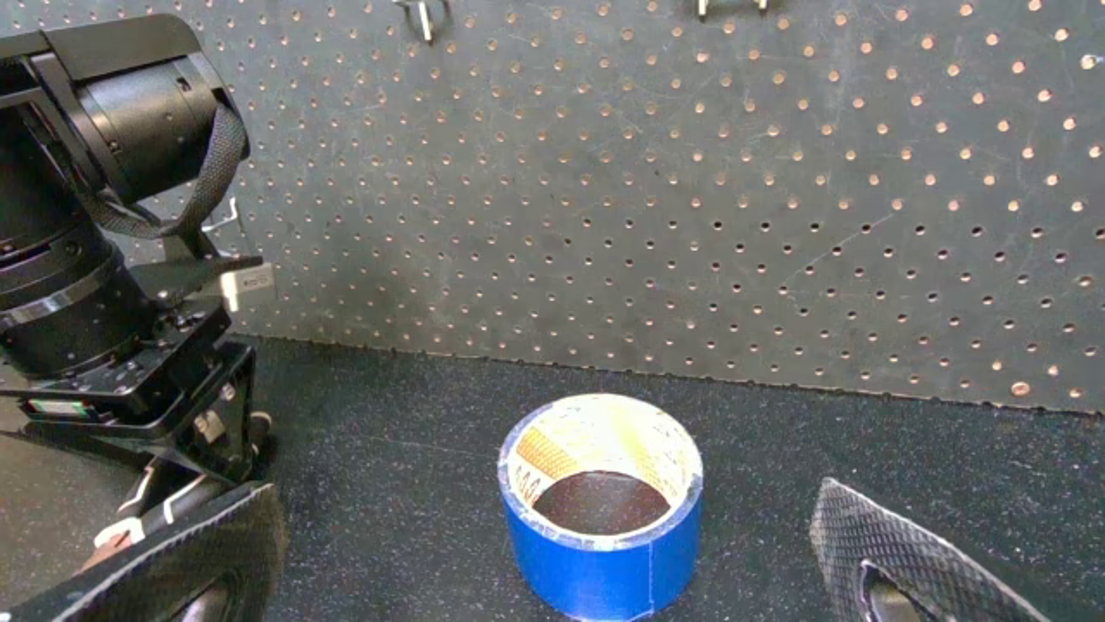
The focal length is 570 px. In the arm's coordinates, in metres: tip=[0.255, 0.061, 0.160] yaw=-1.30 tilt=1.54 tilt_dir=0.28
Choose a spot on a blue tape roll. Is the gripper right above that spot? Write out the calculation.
Blue tape roll: pixel (601, 507)
Where the gripper would land: below the picture
Gap right in the picture ≈ 0.011 m
Gap up in the picture ≈ 0.132 m
Picture right, in the arm's axes = (cos(yaw), sin(yaw)) = (cos(-1.30), sin(-1.30)) = (0.267, -0.964)
Picture up, in the arm's axes = (-sin(yaw), cos(yaw)) = (0.964, 0.267)
Move = gap right × picture right + gap up × picture up = 0.011 × (0.267, -0.964) + 0.132 × (0.964, 0.267) = (0.130, 0.025) m
New position = tip + move = (0.255, 0.061) + (0.130, 0.025) = (0.385, 0.086) m
Length of the move = √(0.130² + 0.025²) = 0.132 m
Lined up (within 0.02 m)? 0.132 ≥ 0.02, so no
